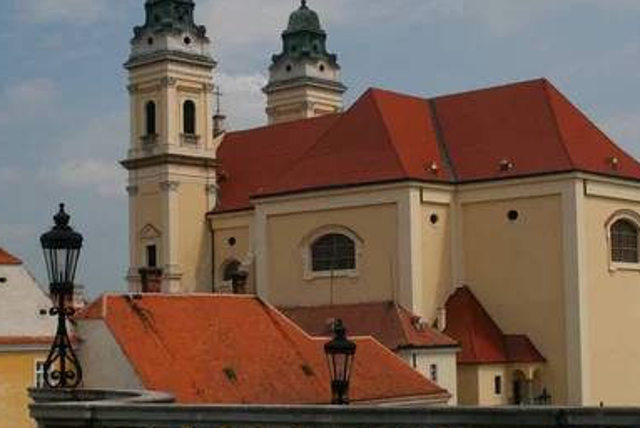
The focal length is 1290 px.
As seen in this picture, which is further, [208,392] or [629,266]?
[629,266]

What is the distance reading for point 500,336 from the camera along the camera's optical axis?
47.7m

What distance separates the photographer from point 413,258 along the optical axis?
159ft

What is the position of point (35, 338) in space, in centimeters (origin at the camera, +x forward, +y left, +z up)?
(3602, 794, -348)

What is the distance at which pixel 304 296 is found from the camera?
5163 cm

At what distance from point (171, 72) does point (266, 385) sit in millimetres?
31661

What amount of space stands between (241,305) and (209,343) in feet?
10.6

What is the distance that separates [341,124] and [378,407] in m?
44.7

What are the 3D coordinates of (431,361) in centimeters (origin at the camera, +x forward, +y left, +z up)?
(4389, -382, -504)

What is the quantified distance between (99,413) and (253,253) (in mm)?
48740

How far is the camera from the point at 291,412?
890 centimetres

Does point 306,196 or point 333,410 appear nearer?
point 333,410

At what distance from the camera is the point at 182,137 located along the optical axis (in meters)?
63.5

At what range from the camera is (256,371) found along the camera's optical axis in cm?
3531

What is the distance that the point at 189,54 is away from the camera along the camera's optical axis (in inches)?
2555

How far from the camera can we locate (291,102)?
75494mm

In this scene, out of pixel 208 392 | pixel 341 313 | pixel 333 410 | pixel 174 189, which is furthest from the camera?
pixel 174 189

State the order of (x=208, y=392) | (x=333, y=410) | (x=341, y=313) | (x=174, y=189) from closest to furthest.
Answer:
(x=333, y=410) → (x=208, y=392) → (x=341, y=313) → (x=174, y=189)

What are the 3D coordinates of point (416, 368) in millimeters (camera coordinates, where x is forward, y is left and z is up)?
(43049, -3242, -5170)

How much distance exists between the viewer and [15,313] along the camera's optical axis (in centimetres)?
3640

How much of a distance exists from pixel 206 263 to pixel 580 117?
2041 cm

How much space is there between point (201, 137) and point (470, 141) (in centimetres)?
1725

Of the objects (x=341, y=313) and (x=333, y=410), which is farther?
(x=341, y=313)
